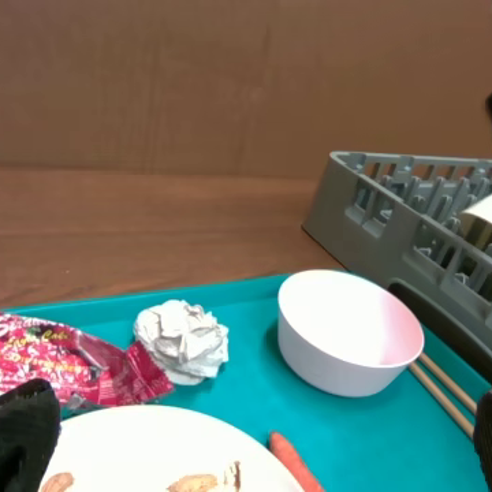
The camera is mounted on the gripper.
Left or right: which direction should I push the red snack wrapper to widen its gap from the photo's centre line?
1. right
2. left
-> 2. left
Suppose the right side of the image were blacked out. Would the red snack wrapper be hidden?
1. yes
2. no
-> 2. no
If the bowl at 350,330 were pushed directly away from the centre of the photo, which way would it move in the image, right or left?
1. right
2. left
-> 1. right
